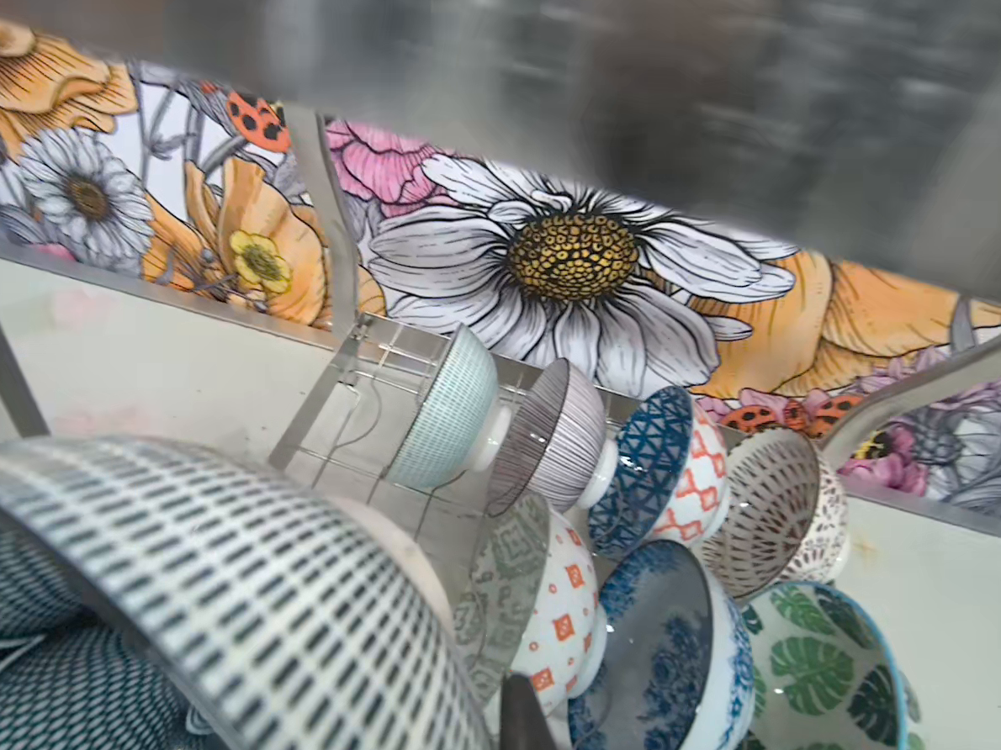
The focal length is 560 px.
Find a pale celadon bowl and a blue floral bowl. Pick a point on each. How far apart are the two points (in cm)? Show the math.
Pale celadon bowl: pixel (447, 411), depth ≈ 33.8 cm
Blue floral bowl: pixel (665, 663), depth ≈ 32.6 cm
Gap across the image ≈ 18.5 cm
Depth gap = 33.8 - 32.6 = 1.2 cm
Straight-line distance = √(gap across the image² + depth gap²) = √(18.5² + 1.2²) = 18.5 cm
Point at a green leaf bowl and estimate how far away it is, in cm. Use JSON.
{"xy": [823, 715], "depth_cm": 30.7}
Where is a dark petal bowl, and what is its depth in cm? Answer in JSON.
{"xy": [167, 594], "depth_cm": 5.1}
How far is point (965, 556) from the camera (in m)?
0.48
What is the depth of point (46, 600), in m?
0.10
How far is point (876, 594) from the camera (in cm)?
44.4
